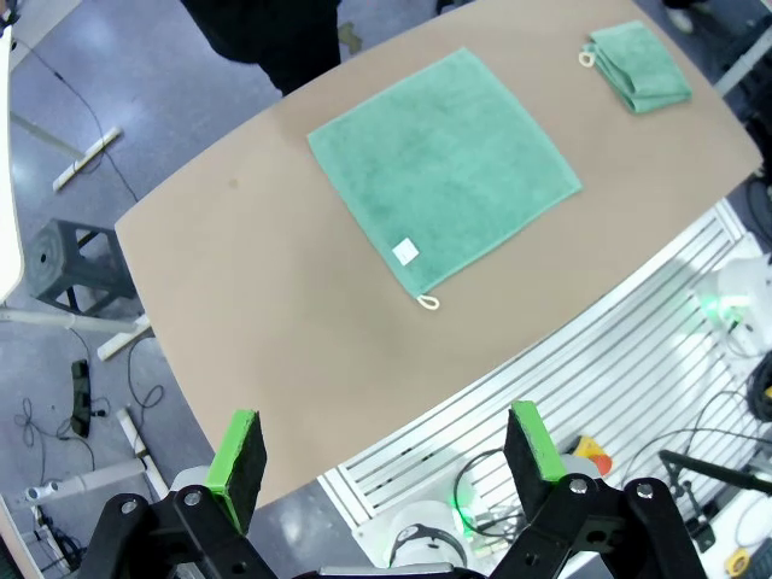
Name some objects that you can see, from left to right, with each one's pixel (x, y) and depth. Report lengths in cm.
gray plastic stool: [54, 264]; 129.7 cm
green towel: [439, 168]; 68.9 cm
green towel: [632, 58]; 66.2 cm

